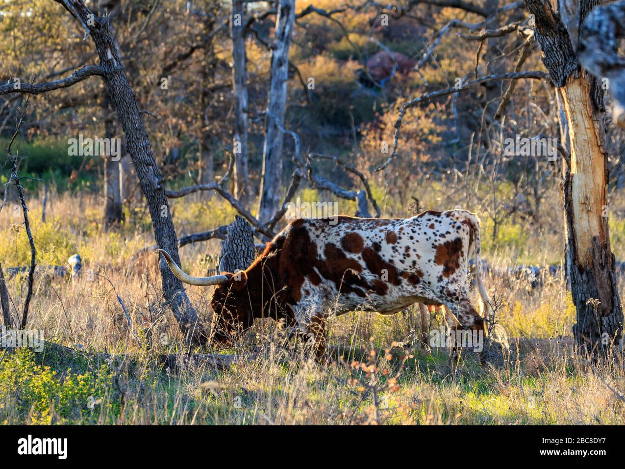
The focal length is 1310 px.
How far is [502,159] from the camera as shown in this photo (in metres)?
24.8

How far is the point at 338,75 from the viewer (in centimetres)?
5391

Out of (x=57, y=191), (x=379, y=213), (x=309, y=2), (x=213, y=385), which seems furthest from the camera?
(x=309, y=2)

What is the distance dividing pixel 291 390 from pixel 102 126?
18932 millimetres

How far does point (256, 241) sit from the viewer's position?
24.4 meters

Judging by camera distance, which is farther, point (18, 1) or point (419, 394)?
point (18, 1)

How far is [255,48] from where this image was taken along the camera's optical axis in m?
38.9

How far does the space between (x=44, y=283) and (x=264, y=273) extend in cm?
444

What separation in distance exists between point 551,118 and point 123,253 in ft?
25.9

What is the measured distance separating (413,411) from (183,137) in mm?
25471

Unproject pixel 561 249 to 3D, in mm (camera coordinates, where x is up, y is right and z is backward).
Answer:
(-274, 4412, -23159)

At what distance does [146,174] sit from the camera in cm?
1319

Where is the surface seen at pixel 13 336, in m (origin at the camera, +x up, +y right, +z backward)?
(-0.87, -2.57, -11.24)

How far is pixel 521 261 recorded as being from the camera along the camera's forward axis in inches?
823

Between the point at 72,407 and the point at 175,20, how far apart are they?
20141 millimetres

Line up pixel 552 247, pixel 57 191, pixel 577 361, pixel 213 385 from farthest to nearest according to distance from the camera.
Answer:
1. pixel 57 191
2. pixel 552 247
3. pixel 577 361
4. pixel 213 385

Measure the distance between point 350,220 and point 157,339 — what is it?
7.56 feet

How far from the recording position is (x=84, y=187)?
1363 inches

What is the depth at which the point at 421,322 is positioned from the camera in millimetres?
13712

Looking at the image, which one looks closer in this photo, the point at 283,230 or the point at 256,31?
the point at 283,230

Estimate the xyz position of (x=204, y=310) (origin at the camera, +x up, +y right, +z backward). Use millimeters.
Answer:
(-825, -1175, -14234)

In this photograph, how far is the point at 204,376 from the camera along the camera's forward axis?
11109 mm
